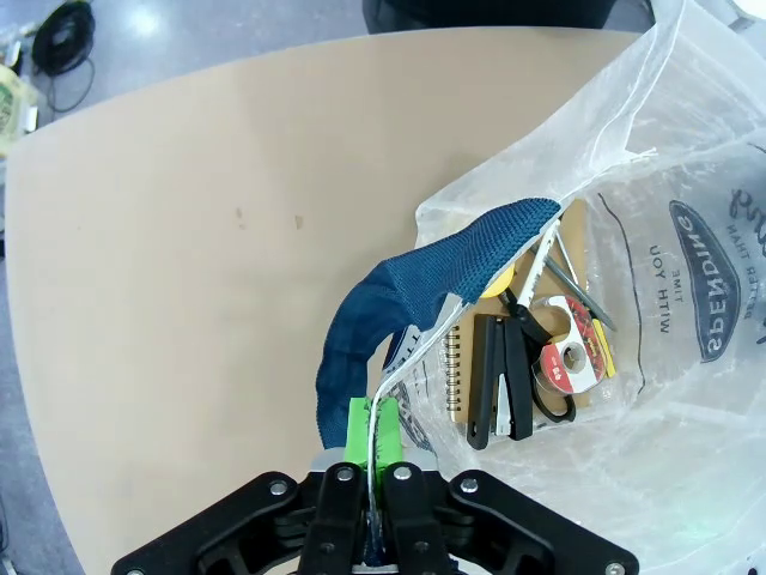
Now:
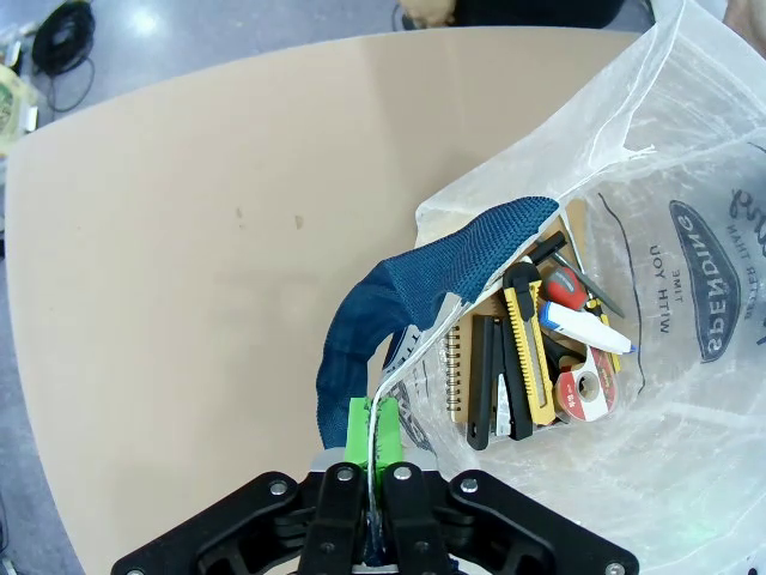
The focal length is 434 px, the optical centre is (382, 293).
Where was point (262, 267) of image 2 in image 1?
[262, 268]
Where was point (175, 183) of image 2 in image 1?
[175, 184]
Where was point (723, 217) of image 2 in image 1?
[723, 217]
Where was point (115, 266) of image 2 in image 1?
[115, 267]
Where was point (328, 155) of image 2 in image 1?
[328, 155]
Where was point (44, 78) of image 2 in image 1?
[44, 78]
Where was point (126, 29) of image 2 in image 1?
[125, 29]
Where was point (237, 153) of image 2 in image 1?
[237, 154]
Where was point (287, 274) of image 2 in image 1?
[287, 275]
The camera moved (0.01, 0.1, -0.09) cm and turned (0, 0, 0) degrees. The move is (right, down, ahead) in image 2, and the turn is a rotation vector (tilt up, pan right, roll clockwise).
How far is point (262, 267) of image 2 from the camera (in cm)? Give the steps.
In image 1: (262, 268)
Lens distortion: small
With the camera's turn undone = (262, 268) rotated by (0, 0, 0) degrees = (262, 268)
Disparity in y = 268 - 267 = 1 px, too small to triangulate
Depth by eye ≈ 39.3 cm
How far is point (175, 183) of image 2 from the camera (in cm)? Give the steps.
In image 1: (175, 184)
Lens distortion: too large to triangulate
Depth by eye ≈ 39.2 cm
